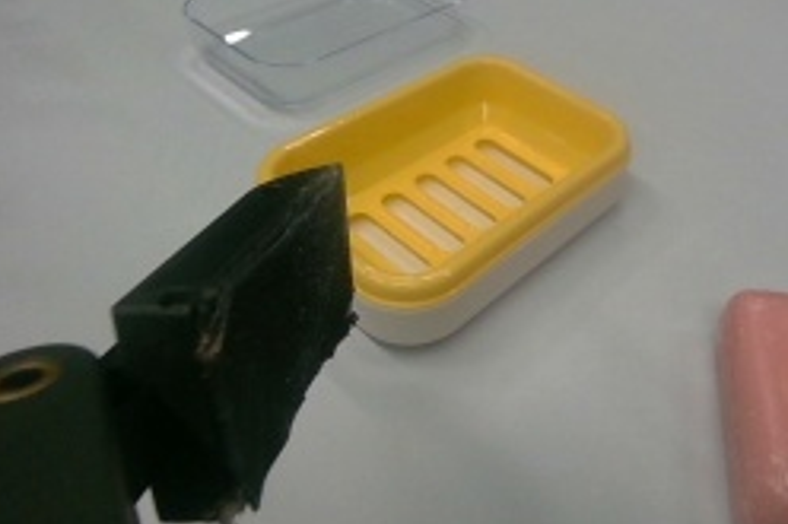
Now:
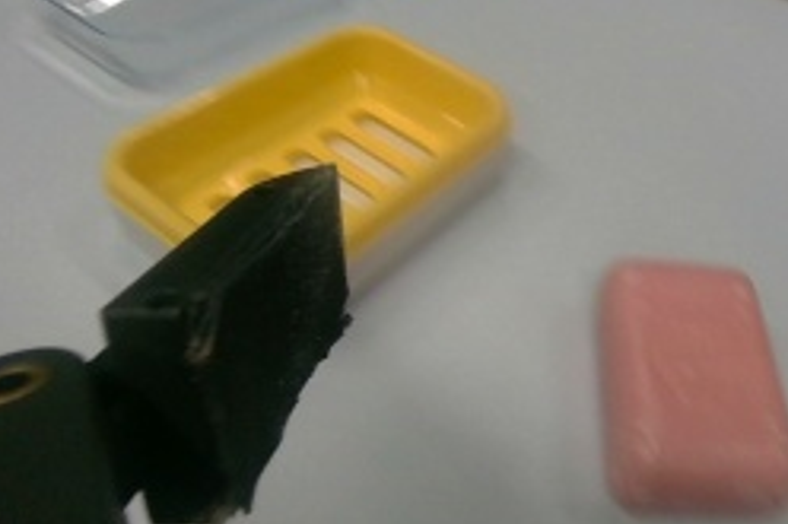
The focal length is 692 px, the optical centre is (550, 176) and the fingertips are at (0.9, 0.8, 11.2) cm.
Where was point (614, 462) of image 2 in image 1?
[742, 495]
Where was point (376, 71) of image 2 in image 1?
[499, 99]
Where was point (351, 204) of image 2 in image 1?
[474, 226]
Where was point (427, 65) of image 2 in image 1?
[549, 94]
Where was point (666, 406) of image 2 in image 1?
out of view
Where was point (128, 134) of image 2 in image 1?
[268, 155]
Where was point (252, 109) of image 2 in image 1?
[386, 133]
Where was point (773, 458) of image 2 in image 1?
out of view
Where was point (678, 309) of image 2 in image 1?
out of view
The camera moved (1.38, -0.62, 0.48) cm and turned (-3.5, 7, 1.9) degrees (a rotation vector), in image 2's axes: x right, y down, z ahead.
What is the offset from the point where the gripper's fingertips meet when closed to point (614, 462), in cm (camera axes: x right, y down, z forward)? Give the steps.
Match in image 1: (742, 495)
Lens distortion: small
Without the rotation = (742, 495) rotated by (3.5, -7, -1.9) degrees = (659, 433)
Parallax in x = 659 - 614 = 45 px
Pixels from centre = 659 - 550 = 109 px
Depth = (focal length * move right - pixels from centre * move ahead) / parallax = (692 * 1.38 - 109 * 0.48) / 45 = (954.96 - 52.32) / 45 = 902.64 / 45 = 20.1 cm
Right of the camera = (x - centre x) * depth / focal length = (614 - 550) * 20.1 / 692 = 1.9 cm
Down from the camera = (y - centre y) * depth / focal length = (462 - 176) * 20.1 / 692 = 8.3 cm
Offset = (right, down, depth) - fingertips = (1.9, 8.3, 20.1) - (0.9, 0.8, 11.2) = (1.0, 7.5, 8.9) cm
Between the fingers? no
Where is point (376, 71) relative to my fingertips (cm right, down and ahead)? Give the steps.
Match in image 1: (499, 99)
Lens distortion: small
Without the rotation = (499, 99) rotated by (3.5, -7, -1.9) degrees = (409, 57)
Parallax in x = 409 - 376 = 33 px
Pixels from centre = 409 - 550 = -141 px
Depth = (focal length * move right - pixels from centre * move ahead) / parallax = (692 * 1.38 - (-141) * 0.48) / 33 = (954.96 - (-67.68)) / 33 = 1022.64 / 33 = 31.0 cm
Right of the camera = (x - centre x) * depth / focal length = (376 - 550) * 31.0 / 692 = -7.8 cm
Down from the camera = (y - centre y) * depth / focal length = (71 - 176) * 31.0 / 692 = -4.7 cm
Offset = (right, down, depth) - fingertips = (-7.8, -4.7, 31.0) - (0.9, 0.8, 11.2) = (-8.7, -5.5, 19.8) cm
Between the fingers? no
